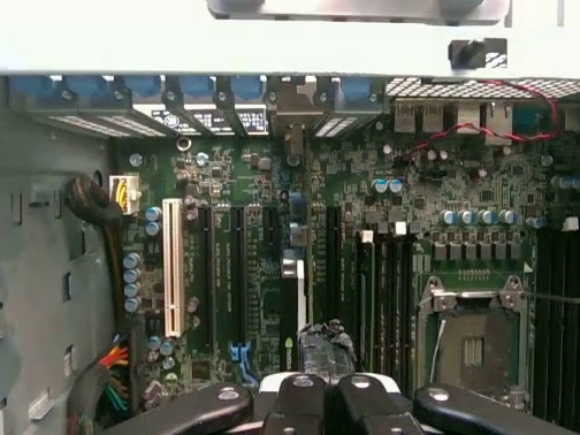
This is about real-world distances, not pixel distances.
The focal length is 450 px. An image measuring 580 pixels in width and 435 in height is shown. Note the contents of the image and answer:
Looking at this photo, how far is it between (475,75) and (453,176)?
15.9 cm

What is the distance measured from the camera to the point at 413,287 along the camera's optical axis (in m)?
0.30

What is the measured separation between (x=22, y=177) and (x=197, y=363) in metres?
0.16

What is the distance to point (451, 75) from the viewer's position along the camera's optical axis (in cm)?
14.4

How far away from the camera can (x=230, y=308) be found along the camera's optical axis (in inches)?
11.69

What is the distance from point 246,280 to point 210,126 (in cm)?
10.1

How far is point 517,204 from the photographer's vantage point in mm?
299

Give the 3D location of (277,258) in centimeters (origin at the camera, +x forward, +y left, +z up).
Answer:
(29.5, 0.8, -2.6)

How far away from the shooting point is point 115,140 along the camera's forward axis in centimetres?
28.6

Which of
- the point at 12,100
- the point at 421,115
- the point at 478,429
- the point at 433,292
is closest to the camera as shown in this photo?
the point at 478,429

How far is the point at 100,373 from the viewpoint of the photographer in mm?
244

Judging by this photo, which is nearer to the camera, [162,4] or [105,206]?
[105,206]

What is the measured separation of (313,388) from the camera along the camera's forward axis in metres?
0.11

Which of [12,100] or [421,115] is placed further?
[421,115]

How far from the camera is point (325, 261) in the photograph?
0.966 feet

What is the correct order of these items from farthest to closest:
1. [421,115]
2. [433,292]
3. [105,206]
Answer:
[433,292] → [421,115] → [105,206]

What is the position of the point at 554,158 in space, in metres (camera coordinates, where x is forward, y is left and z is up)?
(0.298, -0.178, 0.040)

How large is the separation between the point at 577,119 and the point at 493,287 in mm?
119

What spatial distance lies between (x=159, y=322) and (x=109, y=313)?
0.102 ft

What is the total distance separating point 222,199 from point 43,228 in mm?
109

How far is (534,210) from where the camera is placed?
300 millimetres

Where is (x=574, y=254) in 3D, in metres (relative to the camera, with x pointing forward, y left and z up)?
(0.300, -0.193, -0.025)

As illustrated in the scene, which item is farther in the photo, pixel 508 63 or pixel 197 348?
pixel 197 348
